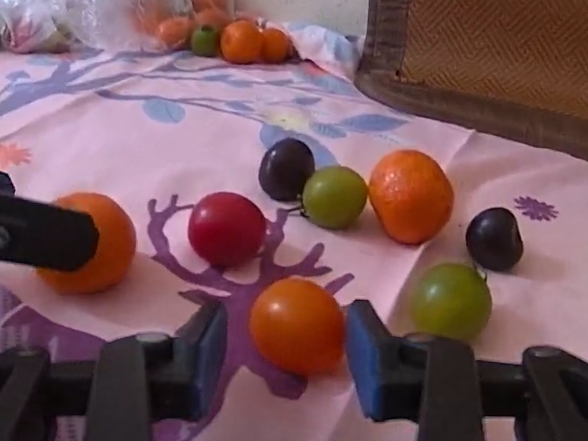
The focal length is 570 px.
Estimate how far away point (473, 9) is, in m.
0.439
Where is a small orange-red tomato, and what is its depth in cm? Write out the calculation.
Position in the image: (297, 325)
Edge pixels: (296, 276), (296, 375)
Apparent span = 375 − 276 = 99 px
Actual span ≈ 3.1 cm
Depth = focal length × actual span ÷ apparent span = 570 × 3.1 ÷ 99 = 17.8 cm
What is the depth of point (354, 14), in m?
0.507
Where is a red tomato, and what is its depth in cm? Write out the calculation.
Position in the image: (225, 229)
Edge pixels: (195, 204), (259, 256)
Apparent span = √((259 − 195)² + (256 − 204)²) = 82 px
Actual span ≈ 3.1 cm
Depth = focal length × actual span ÷ apparent span = 570 × 3.1 ÷ 82 = 21.5 cm
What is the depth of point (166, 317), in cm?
19.2
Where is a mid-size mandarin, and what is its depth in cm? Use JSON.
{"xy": [409, 195], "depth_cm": 22.7}
